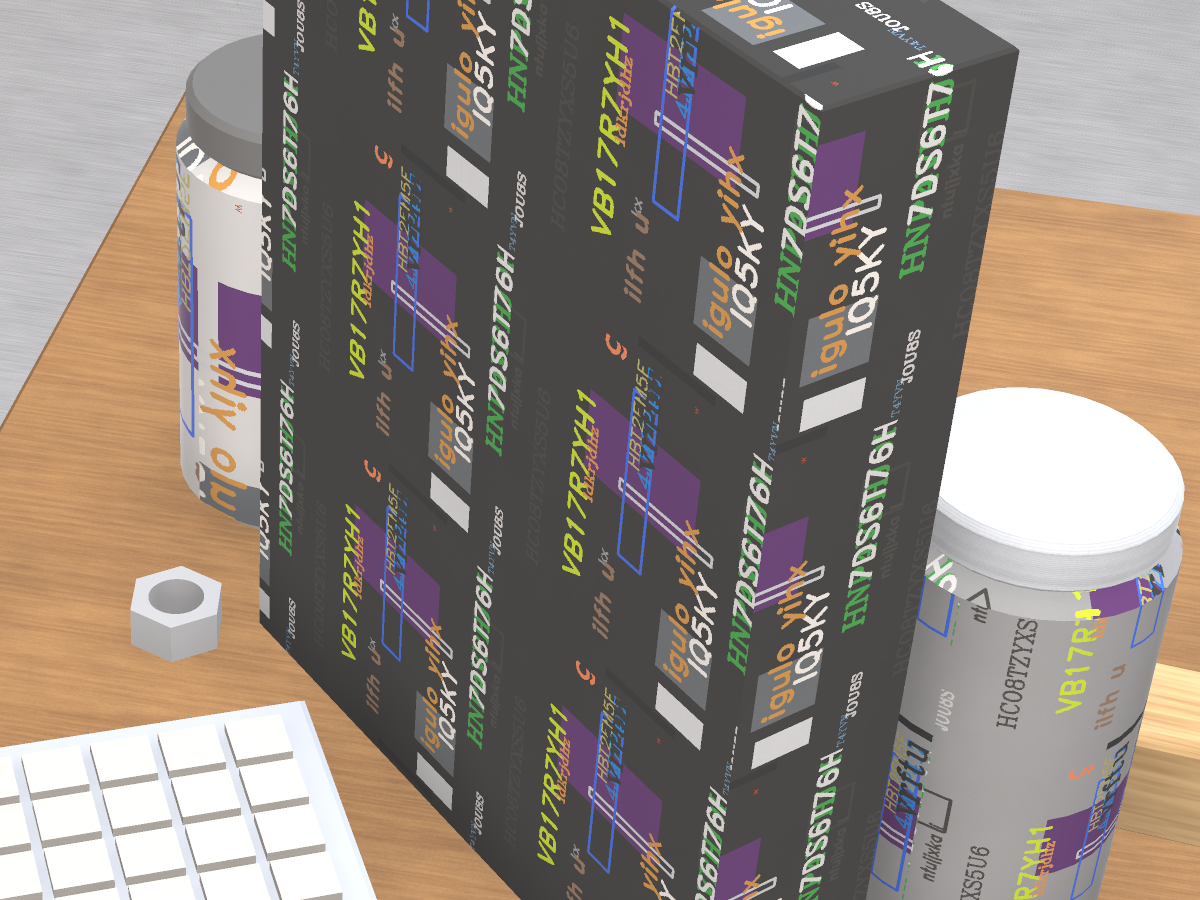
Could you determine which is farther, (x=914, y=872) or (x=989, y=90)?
(x=914, y=872)

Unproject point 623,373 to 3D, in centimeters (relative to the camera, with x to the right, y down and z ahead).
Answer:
(0.5, -1.8, 65.4)

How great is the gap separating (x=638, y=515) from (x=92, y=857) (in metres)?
0.193

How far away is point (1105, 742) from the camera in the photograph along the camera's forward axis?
726 mm

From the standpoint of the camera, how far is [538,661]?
0.728 meters

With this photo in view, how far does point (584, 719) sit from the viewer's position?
718mm

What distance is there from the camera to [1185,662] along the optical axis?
88.4cm

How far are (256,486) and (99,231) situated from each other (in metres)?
1.448

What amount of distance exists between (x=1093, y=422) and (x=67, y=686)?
31.2 centimetres

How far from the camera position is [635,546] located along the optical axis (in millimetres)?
672

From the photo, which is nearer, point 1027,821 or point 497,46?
point 497,46

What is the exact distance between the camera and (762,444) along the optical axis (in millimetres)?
617

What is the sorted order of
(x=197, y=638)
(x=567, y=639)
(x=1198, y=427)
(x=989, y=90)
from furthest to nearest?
(x=1198, y=427) → (x=197, y=638) → (x=567, y=639) → (x=989, y=90)

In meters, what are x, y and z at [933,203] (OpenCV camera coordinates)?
(0.071, -0.052, 0.602)

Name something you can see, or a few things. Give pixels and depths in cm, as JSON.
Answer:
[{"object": "nut", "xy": [176, 613], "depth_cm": 86.6}]

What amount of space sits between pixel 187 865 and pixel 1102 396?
39.6 centimetres

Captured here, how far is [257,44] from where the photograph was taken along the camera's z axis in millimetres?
861

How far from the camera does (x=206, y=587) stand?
0.856 metres
